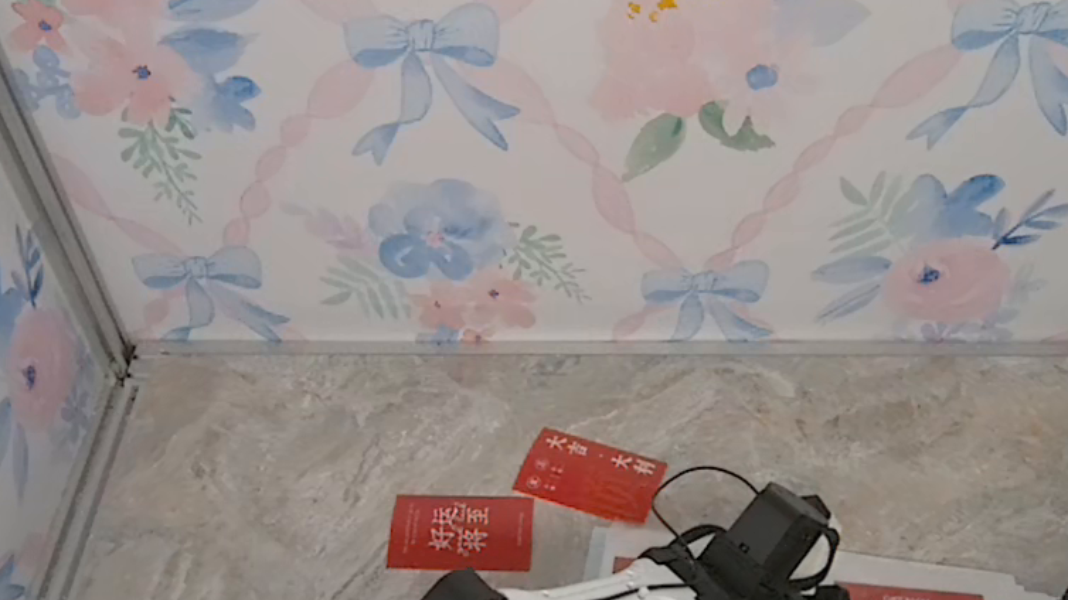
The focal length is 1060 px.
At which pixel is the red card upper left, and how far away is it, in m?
(422, 527), 1.065 m
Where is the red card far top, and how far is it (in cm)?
(589, 474), 111.4 cm
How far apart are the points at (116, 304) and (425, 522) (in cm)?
47.1
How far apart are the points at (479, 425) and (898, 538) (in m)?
0.46
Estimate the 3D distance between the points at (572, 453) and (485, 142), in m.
0.33
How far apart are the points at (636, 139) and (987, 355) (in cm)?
50.1
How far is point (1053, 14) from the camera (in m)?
0.96
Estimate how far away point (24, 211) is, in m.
1.07
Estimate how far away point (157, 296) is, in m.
1.21
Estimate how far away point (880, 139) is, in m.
1.05
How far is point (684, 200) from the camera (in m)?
1.11
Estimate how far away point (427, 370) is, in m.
1.23
